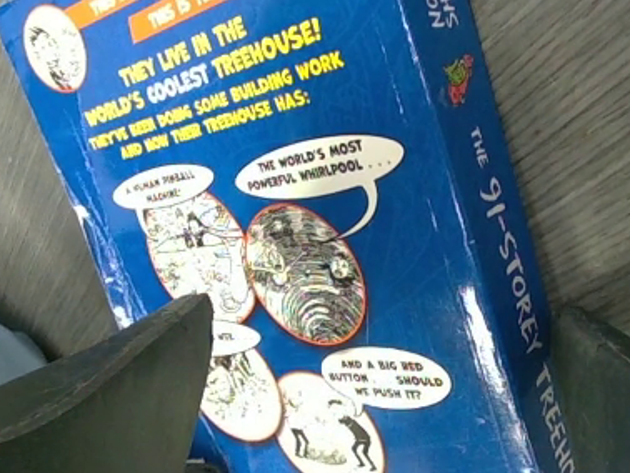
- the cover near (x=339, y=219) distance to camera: 14.1 cm.
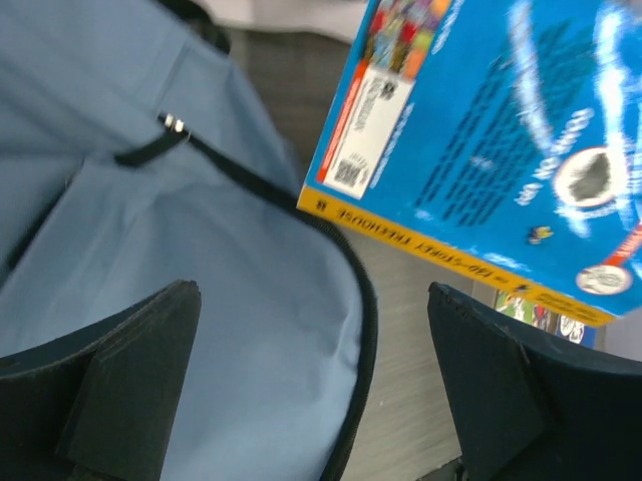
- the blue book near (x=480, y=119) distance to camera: 18.4 cm.
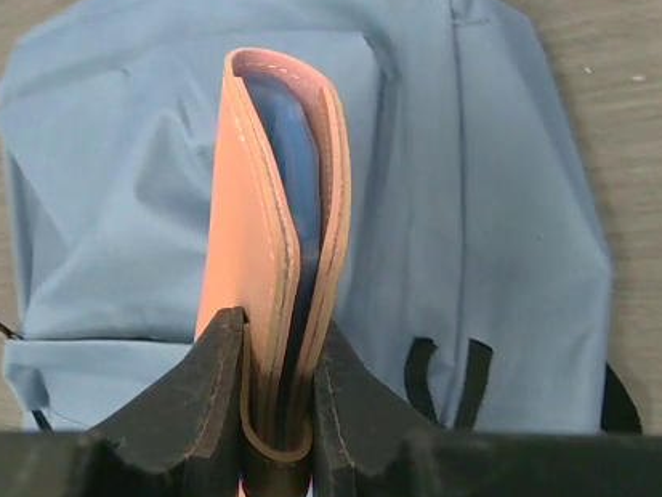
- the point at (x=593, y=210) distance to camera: 24.2 cm.
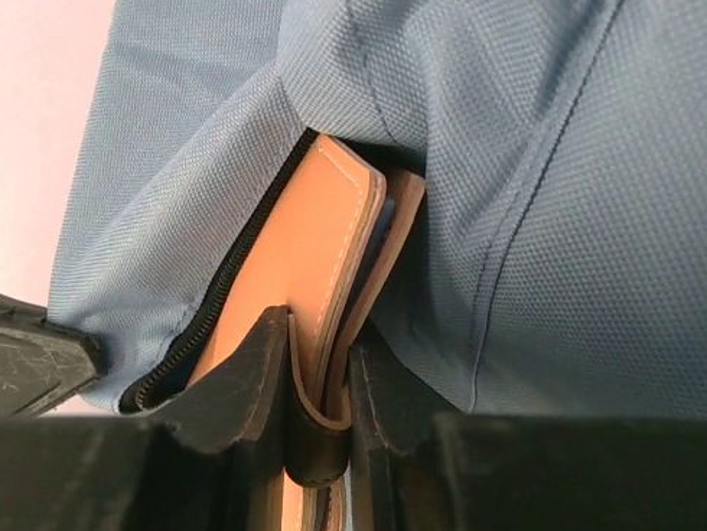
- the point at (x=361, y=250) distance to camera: 11.4 cm.
